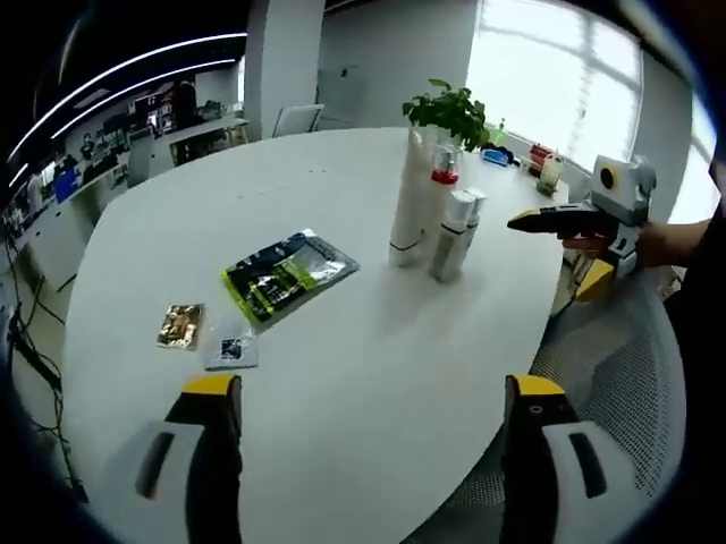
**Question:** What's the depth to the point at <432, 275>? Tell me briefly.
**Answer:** From the viewpoint of this photo, the point at <432, 275> is 32.6 cm away.

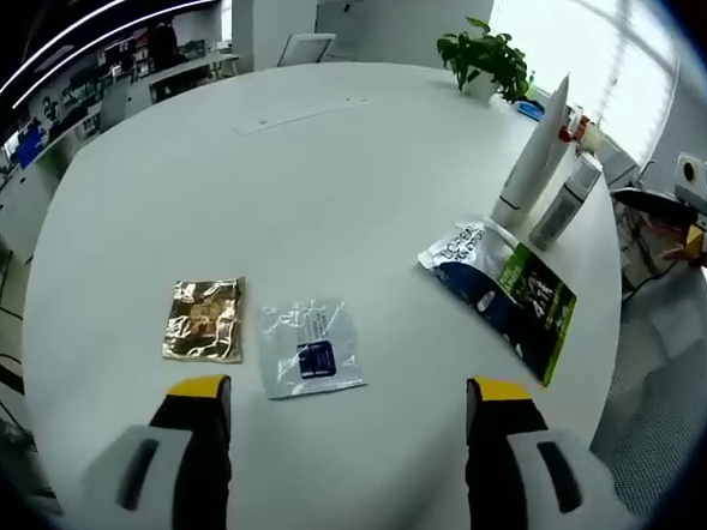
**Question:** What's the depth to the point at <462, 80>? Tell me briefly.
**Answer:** From the viewpoint of this photo, the point at <462, 80> is 67.9 cm away.

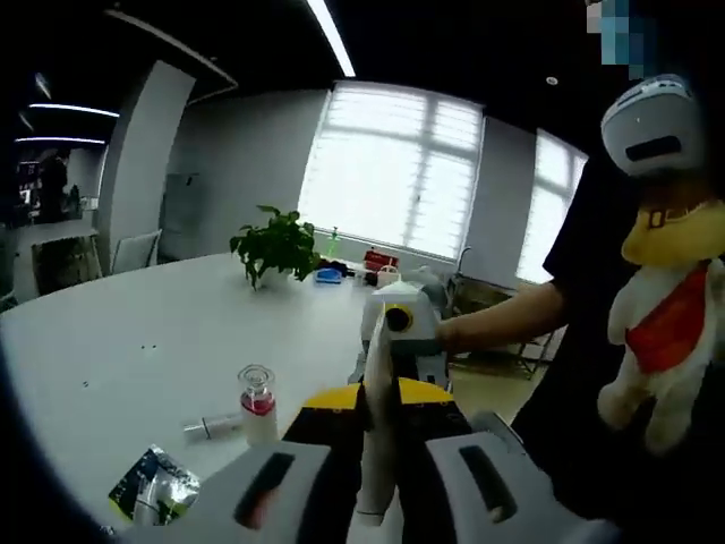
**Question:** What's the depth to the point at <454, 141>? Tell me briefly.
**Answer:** From the viewpoint of this photo, the point at <454, 141> is 211.7 cm away.

